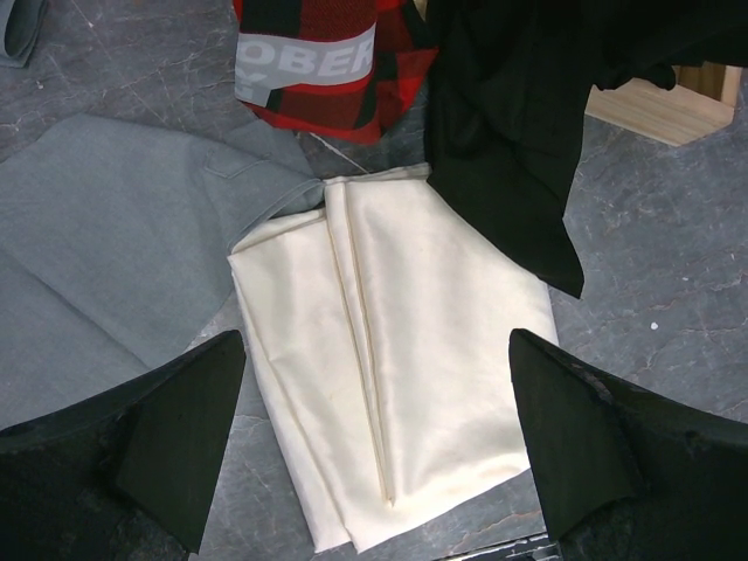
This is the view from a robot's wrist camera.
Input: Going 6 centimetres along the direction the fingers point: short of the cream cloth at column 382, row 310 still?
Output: yep
